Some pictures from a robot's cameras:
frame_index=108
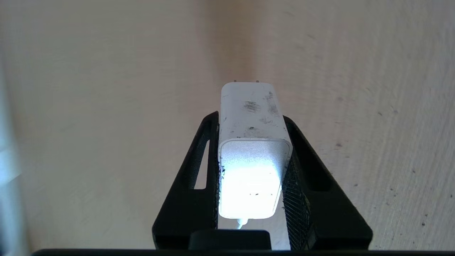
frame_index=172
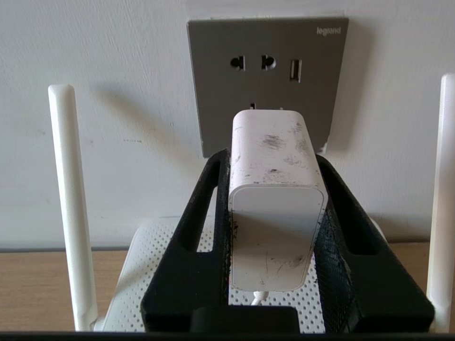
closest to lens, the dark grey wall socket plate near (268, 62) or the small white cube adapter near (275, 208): small white cube adapter
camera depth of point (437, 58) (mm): 177
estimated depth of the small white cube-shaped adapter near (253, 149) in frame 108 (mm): 96
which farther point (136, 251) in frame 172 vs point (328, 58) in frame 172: point (136, 251) in frame 172
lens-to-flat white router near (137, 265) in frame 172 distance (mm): 224
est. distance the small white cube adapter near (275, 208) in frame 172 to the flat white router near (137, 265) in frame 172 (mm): 161
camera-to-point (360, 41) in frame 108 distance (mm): 172
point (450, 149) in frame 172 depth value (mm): 172
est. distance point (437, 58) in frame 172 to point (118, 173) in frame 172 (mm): 226
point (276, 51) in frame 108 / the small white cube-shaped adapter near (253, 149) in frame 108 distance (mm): 116
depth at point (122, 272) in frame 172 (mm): 222
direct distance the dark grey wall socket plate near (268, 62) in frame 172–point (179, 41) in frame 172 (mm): 51
